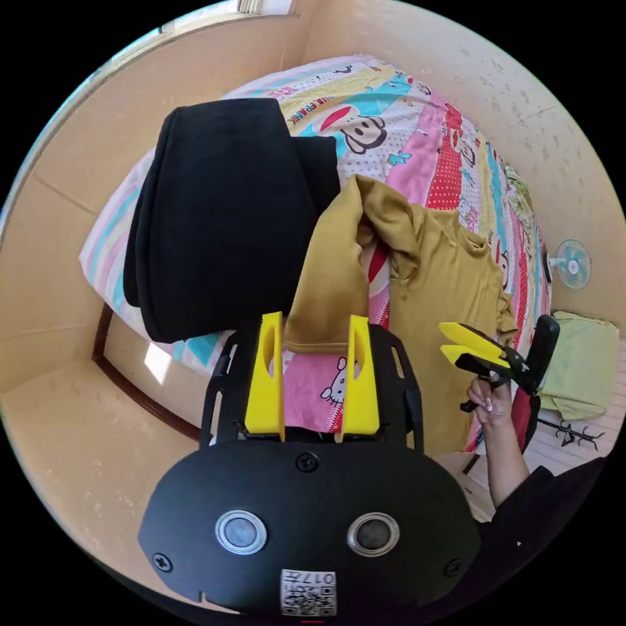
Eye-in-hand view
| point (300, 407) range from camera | 26.3 centimetres |
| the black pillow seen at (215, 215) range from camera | 13.7 centimetres |
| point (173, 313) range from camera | 14.6 centimetres |
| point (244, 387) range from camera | 7.5 centimetres |
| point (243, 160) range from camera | 13.1 centimetres |
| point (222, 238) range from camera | 14.5 centimetres |
